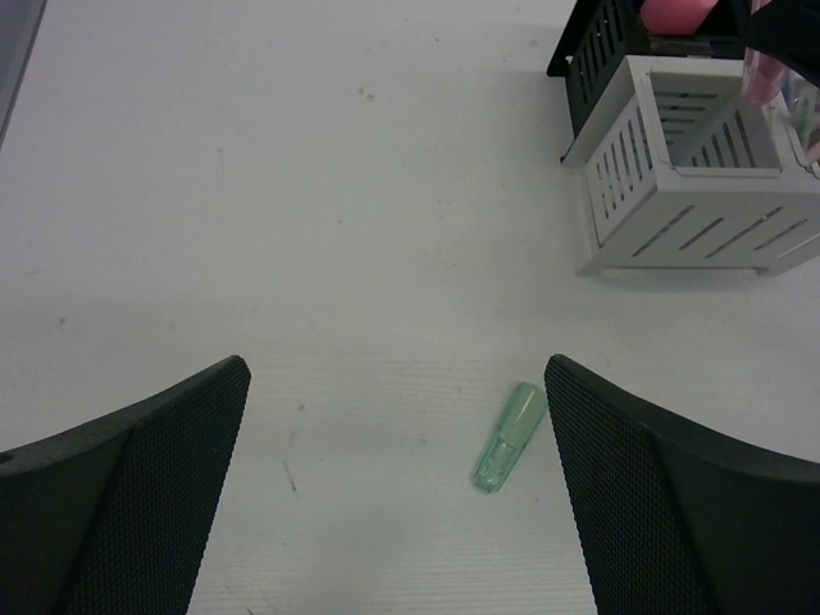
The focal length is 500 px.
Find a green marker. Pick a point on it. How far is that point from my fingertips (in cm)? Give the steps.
Where the fingertips would meet: pixel (390, 394), depth ≈ 14.8 cm
Green marker: pixel (509, 437), depth ≈ 36.0 cm
Forward = object depth − fingertip depth = 36.0 − 14.8 = 21.2 cm
Right of the fingertips ≈ 7.4 cm
Down from the fingertips ≈ 6.7 cm
Distance = √(forward² + right² + down²) = √(21.2² + 7.4² + 6.7²) = 23.4 cm
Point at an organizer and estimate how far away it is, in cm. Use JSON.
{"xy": [692, 263], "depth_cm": 40.2}
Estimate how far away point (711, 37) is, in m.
0.342
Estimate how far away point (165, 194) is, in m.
0.411
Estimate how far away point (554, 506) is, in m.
0.358
